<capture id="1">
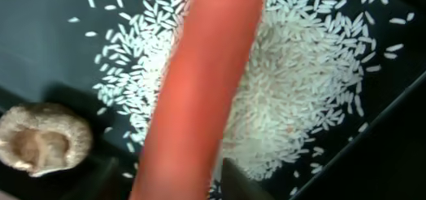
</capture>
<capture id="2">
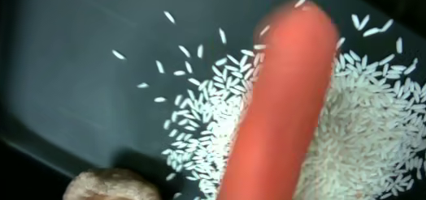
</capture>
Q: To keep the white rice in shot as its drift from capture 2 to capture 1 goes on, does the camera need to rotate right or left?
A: Left.
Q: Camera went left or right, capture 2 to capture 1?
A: Right.
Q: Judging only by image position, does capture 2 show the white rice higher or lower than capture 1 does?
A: Lower.
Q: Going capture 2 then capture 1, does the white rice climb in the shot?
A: Yes.
